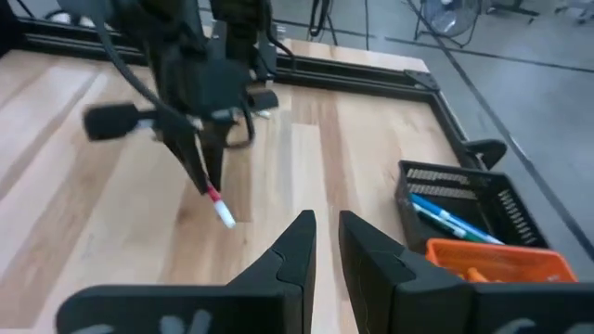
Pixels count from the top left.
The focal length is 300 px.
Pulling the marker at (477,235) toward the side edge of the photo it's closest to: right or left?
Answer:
right
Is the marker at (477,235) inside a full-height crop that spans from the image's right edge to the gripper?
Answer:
yes
